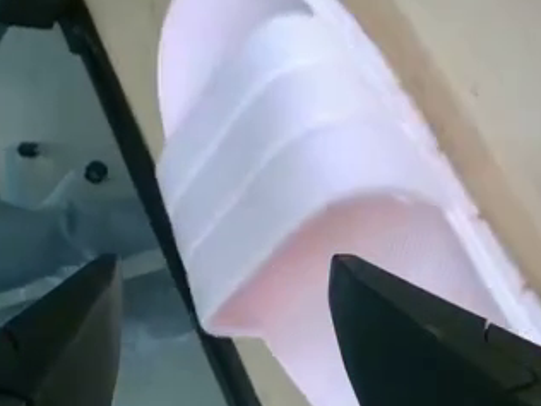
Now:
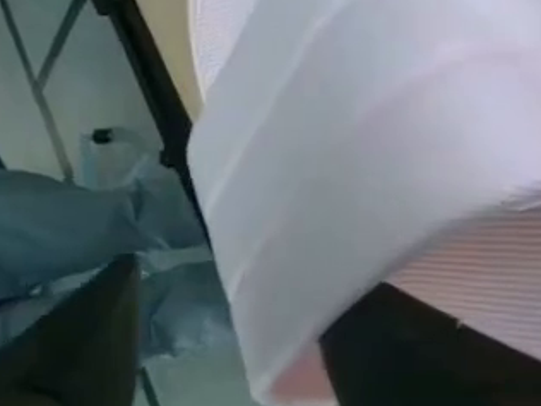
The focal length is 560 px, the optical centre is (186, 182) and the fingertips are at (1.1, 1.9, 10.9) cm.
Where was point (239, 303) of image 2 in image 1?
[198, 261]
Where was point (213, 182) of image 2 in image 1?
[176, 186]
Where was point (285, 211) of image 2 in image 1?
[228, 200]
